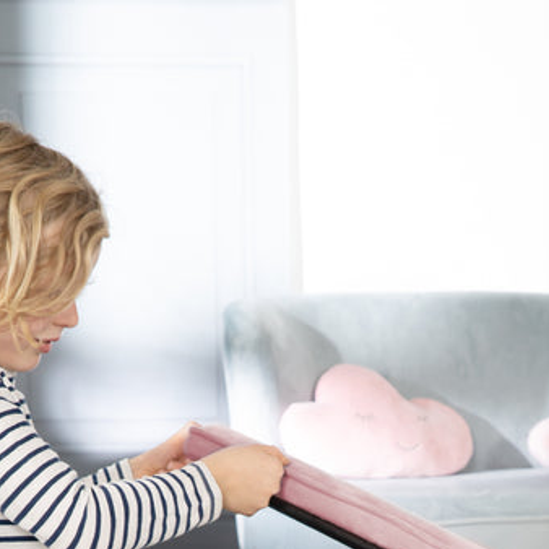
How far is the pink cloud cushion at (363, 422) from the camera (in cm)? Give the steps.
Endpoints: (298, 402), (456, 474)
Physical size ~ 24.9 cm
Size in the image = sqrt((456 - 298)**2 + (474 - 402)**2) = 174 px
Focal length ~ 2830 px
Distance from the camera = focal length * physical size / size in the image = 2830 * 24.9 / 174 = 405.0 cm
